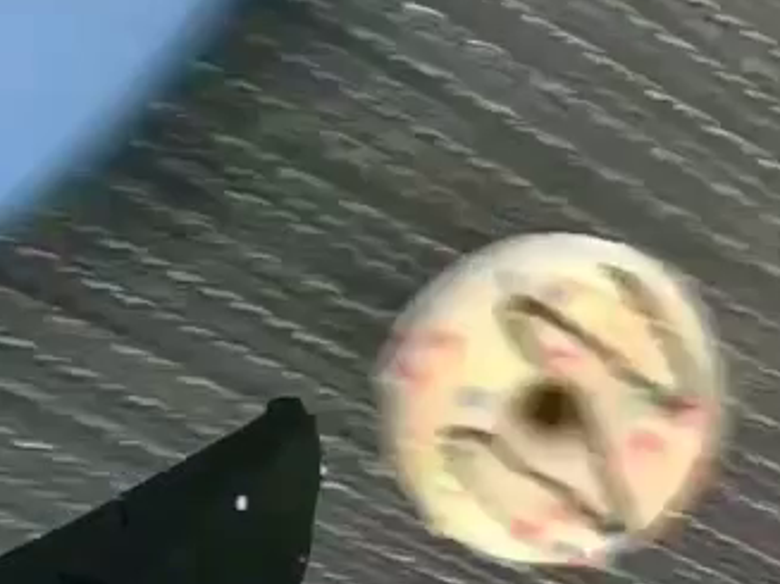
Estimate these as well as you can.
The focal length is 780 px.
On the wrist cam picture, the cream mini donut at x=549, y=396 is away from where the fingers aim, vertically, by 0.6 centimeters up.
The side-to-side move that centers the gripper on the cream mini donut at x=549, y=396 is 0.3 centimeters to the left.
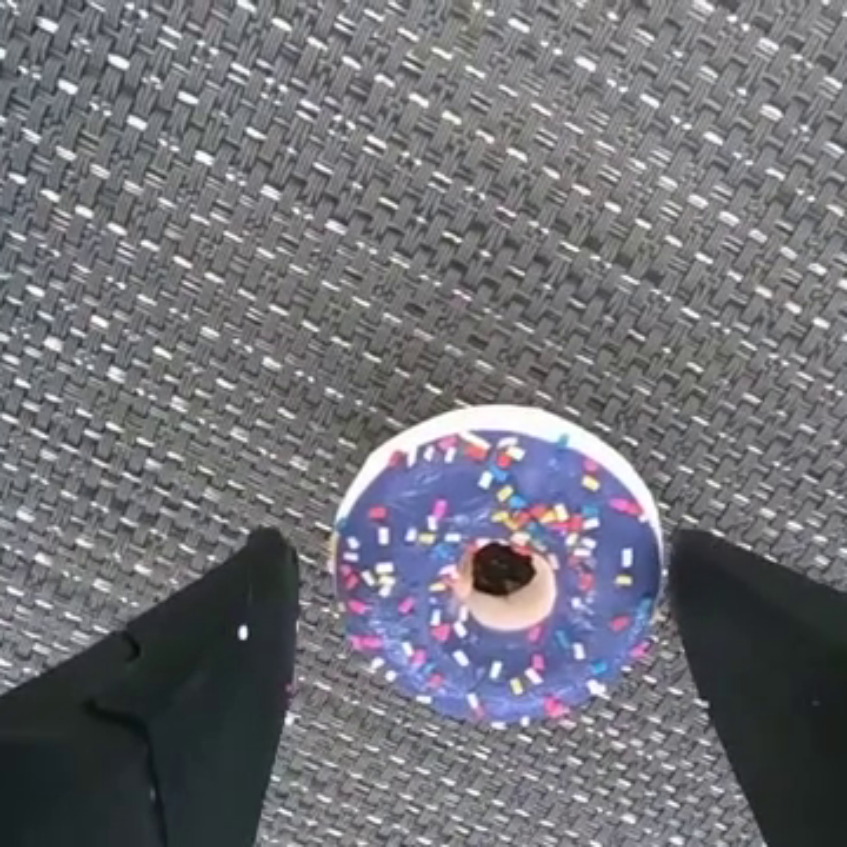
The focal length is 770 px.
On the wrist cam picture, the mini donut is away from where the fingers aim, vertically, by 0.4 centimeters down.
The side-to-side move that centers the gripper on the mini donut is 0.2 centimeters to the right.
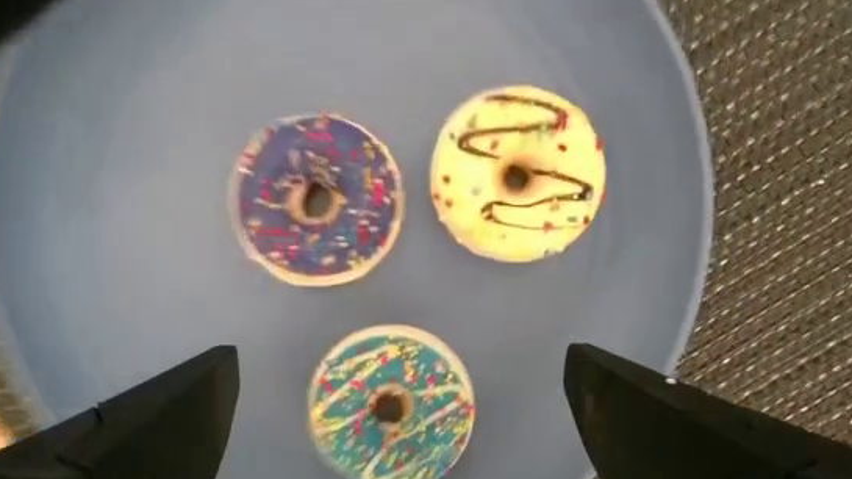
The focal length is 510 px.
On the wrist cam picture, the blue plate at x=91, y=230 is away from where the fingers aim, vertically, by 1.8 centimeters up.
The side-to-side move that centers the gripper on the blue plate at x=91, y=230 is 9.3 centimeters to the left.
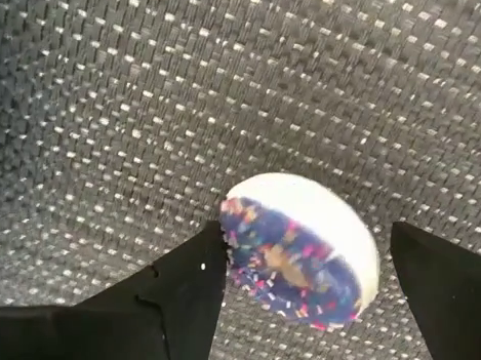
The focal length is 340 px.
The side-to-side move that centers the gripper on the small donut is 0.6 centimeters to the left.
